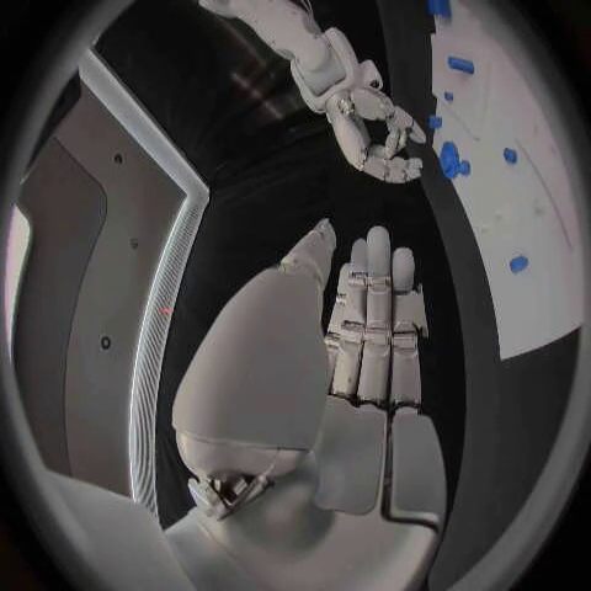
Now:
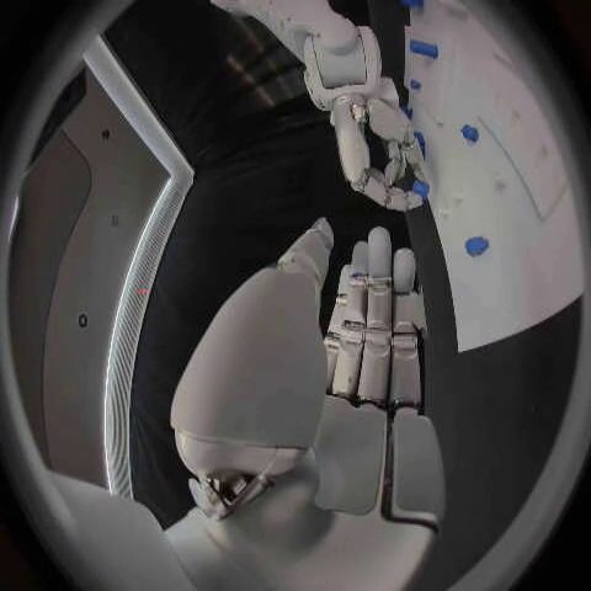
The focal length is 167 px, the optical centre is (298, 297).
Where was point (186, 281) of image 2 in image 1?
[209, 299]
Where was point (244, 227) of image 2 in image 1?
[265, 242]
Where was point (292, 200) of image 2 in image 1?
[312, 211]
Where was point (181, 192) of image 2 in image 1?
[198, 211]
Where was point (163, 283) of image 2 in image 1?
[185, 302]
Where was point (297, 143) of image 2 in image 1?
[311, 153]
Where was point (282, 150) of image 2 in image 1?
[297, 161]
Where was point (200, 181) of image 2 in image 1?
[216, 199]
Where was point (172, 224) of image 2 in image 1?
[191, 243]
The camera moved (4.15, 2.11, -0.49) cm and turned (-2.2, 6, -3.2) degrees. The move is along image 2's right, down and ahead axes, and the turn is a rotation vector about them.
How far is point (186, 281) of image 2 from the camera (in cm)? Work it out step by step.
Same point in image 1: (209, 299)
Lens distortion: too large to triangulate
Depth by eye: about 89.0 cm
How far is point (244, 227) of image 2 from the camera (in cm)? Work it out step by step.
Same point in image 1: (265, 242)
Lens distortion: too large to triangulate
Depth by eye: about 88.9 cm
